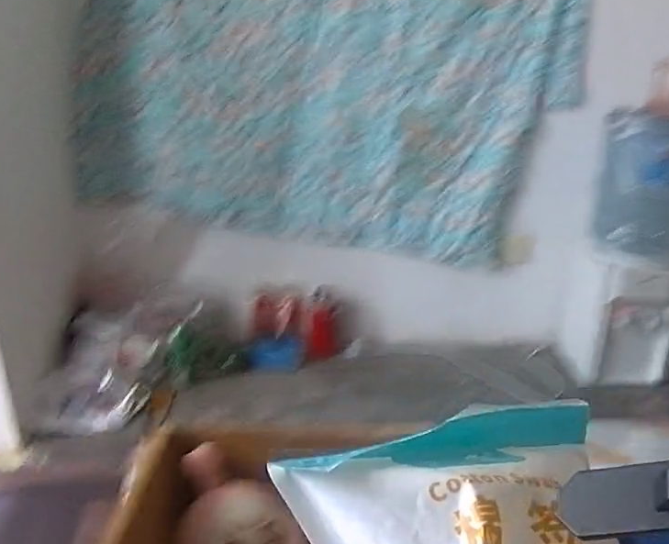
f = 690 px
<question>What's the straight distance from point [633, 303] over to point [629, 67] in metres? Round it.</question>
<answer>About 0.7 m.</answer>
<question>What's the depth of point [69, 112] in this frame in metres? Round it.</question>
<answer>About 1.9 m.</answer>
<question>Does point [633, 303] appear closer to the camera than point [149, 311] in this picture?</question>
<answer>Yes.</answer>
